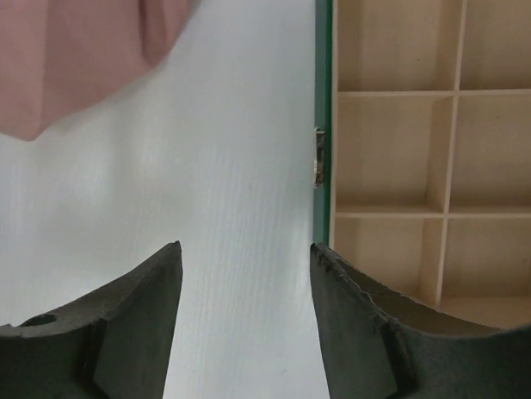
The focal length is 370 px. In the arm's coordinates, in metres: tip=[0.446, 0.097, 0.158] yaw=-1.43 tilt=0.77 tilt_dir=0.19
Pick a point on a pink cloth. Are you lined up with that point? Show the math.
Pink cloth: at (13, 62)
Going straight down, the gripper lands at: (255, 208)
Error right in the picture: about -0.141 m
Error up in the picture: about 0.095 m
Picture right, in the arm's axes = (cos(yaw), sin(yaw)) = (cos(-1.43), sin(-1.43)) = (0.140, -0.990)
Picture up, in the arm's axes = (-sin(yaw), cos(yaw)) = (0.990, 0.140)
Move = error right * picture right + error up * picture up = -0.141 * (0.140, -0.990) + 0.095 * (0.990, 0.140) = (0.074, 0.153) m
Goal = tip + move = (0.446, 0.097) + (0.074, 0.153) = (0.520, 0.250) m
Distance to move = sqrt(0.074^2 + 0.153^2) = 0.170 m
Lined up (within 0.02 m)? 0.170 >= 0.02, so no
